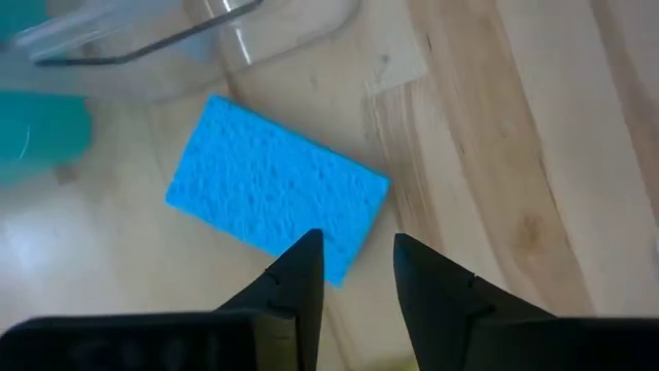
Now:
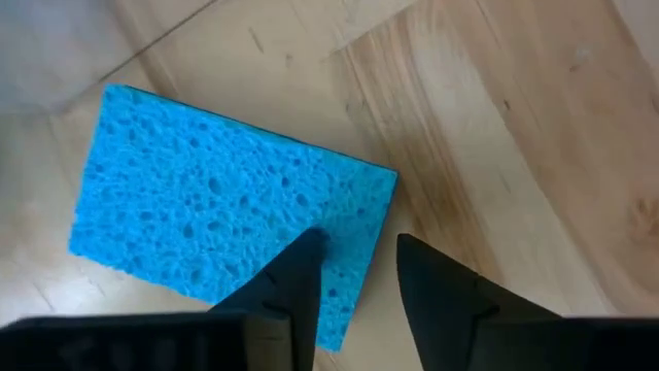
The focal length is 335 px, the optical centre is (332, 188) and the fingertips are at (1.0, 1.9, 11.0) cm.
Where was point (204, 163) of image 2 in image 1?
[269, 157]
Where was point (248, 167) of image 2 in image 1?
[298, 163]
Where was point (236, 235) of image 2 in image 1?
[283, 205]
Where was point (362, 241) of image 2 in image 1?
[363, 220]
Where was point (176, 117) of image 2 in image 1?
[254, 124]
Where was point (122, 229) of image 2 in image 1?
[205, 192]
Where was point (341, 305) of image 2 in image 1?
[345, 259]
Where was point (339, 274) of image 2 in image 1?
[347, 239]
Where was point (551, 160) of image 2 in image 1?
[483, 187]
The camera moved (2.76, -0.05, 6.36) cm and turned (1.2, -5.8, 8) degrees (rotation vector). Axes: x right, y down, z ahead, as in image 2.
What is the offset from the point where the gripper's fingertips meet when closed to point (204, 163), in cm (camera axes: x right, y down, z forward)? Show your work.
Same point in image 1: (269, 157)
Lens distortion: small
With the camera's turn undone = (269, 157) rotated by (-1.2, 5.8, -8) degrees = (300, 171)
Parallax in x = 300 - 204 = 96 px
Pixels from centre = 300 - 332 = -32 px
Depth = (focal length * move right - pixels from centre * move ahead) / parallax = (335 * 2.76 - (-32) * 6.36) / 96 = (924.6 - (-203.52)) / 96 = 1128.12 / 96 = 11.8 cm
Right of the camera = (x - centre x) * depth / focal length = (204 - 332) * 11.8 / 335 = -4.5 cm
Down from the camera = (y - centre y) * depth / focal length = (163 - 188) * 11.8 / 335 = -0.9 cm
Offset = (right, down, depth) - fingertips = (-4.5, -0.9, 11.8) - (1.0, 1.9, 11.0) = (-5.5, -2.8, 0.8) cm
Would the fingertips close on that exact spot? no
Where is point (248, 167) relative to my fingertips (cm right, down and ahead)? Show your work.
Same point in image 1: (298, 163)
Lens distortion: small
With the camera's turn undone = (298, 163) rotated by (-1.2, 5.8, -8) degrees = (329, 173)
Parallax in x = 329 - 248 = 81 px
Pixels from centre = 329 - 332 = -3 px
Depth = (focal length * move right - pixels from centre * move ahead) / parallax = (335 * 2.76 - (-3) * 6.36) / 81 = (924.6 - (-19.08)) / 81 = 943.68 / 81 = 11.7 cm
Right of the camera = (x - centre x) * depth / focal length = (248 - 332) * 11.7 / 335 = -2.9 cm
Down from the camera = (y - centre y) * depth / focal length = (167 - 188) * 11.7 / 335 = -0.7 cm
Offset = (right, down, depth) - fingertips = (-2.9, -0.7, 11.7) - (1.0, 1.9, 11.0) = (-3.9, -2.6, 0.7) cm
Would the fingertips close on that exact spot? no
